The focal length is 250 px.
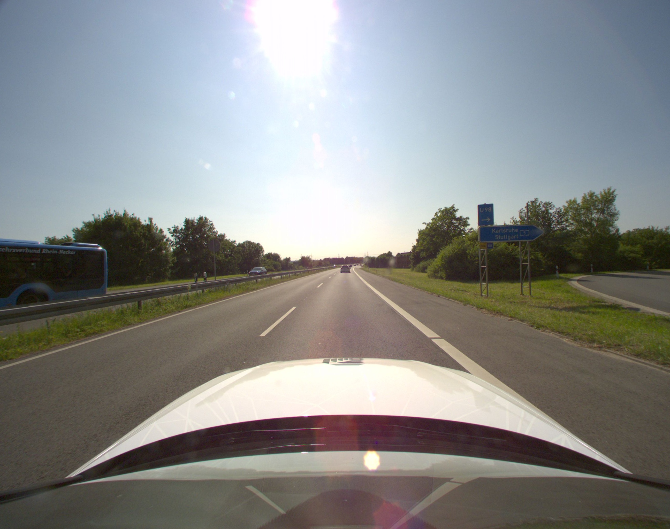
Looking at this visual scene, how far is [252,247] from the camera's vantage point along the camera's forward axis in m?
73.4

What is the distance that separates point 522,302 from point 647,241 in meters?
54.6

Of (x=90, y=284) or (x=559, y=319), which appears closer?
(x=559, y=319)

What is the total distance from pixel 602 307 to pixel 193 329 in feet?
39.5

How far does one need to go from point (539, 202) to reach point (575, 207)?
31.1 feet

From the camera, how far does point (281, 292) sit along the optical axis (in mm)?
14828

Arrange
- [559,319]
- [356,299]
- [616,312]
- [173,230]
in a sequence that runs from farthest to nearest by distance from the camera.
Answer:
[173,230] → [356,299] → [616,312] → [559,319]

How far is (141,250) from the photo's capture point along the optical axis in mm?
34021

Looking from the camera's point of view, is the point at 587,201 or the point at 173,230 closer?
the point at 587,201

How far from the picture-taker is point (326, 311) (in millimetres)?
8494

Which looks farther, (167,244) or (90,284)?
(167,244)

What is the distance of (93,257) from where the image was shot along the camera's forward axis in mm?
13009

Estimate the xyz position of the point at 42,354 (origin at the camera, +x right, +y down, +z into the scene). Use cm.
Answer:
(-574, 174, 485)

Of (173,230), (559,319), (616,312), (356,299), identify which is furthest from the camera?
(173,230)

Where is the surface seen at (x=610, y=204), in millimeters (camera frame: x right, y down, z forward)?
(37698, -8045, 34931)

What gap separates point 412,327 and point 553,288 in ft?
37.8

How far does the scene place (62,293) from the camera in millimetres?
11618

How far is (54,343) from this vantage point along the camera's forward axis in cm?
543

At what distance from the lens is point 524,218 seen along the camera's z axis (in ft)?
111

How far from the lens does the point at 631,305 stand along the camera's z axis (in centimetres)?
830

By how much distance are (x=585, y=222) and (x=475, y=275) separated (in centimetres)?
2900

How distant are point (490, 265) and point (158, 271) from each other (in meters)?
41.2

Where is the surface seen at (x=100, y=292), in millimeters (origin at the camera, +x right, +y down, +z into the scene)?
(-12787, 1526, 13408)
